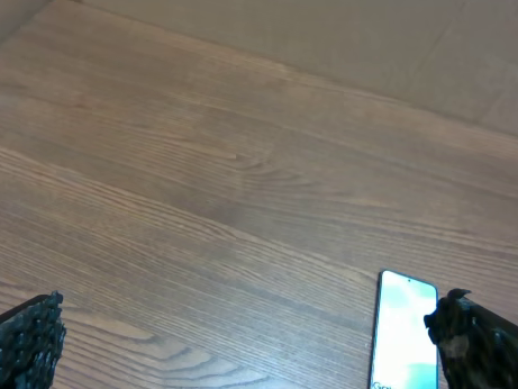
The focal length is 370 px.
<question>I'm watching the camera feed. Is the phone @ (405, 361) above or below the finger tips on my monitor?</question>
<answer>Below.</answer>
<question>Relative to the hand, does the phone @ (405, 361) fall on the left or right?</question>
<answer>Right.</answer>
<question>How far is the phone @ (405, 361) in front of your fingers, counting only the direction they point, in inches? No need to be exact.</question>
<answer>About 9 in.</answer>
